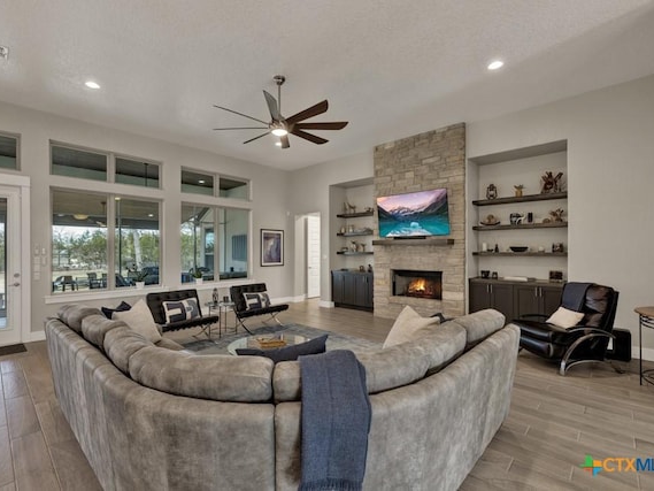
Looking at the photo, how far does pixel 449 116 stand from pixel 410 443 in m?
5.19

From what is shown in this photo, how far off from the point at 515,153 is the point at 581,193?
120 centimetres

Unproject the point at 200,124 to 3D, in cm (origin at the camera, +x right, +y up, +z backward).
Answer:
(-213, 203, -552)

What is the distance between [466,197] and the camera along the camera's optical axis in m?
5.77

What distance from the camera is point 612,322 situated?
3.81 metres

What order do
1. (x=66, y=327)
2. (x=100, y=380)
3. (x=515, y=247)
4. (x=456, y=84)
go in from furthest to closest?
(x=515, y=247), (x=456, y=84), (x=66, y=327), (x=100, y=380)

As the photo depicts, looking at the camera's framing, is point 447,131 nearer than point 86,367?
No

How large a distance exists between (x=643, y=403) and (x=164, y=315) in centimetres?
536

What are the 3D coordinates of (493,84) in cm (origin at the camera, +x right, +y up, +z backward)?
(213, 206, -432)

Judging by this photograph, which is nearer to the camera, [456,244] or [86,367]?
[86,367]

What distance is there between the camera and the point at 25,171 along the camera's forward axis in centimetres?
490

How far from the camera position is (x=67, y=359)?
216 cm

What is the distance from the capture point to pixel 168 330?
4421 mm

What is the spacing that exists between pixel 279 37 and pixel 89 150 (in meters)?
4.36

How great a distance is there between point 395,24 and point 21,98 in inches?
204

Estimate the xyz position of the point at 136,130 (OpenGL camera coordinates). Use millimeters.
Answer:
(-3419, 2058, -5832)

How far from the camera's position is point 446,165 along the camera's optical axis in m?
5.93

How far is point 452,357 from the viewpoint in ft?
6.43

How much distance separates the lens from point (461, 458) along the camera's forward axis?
1861mm

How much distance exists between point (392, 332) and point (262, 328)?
11.4ft

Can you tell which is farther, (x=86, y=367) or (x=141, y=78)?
(x=141, y=78)

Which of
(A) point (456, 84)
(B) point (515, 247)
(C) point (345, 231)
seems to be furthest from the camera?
(C) point (345, 231)

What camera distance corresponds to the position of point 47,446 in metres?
2.28
